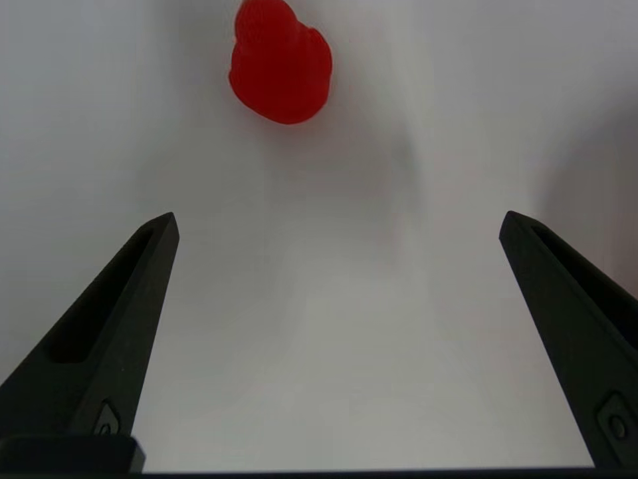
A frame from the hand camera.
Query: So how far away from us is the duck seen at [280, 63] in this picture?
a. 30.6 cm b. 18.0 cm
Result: b
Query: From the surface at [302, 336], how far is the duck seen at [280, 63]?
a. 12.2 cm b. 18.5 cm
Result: a
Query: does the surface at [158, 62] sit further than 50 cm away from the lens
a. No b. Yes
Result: a
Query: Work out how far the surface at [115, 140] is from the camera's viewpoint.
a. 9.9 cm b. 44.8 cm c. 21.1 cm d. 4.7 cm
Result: c
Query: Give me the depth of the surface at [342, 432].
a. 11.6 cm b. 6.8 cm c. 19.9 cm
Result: c
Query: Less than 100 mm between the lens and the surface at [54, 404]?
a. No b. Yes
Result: b
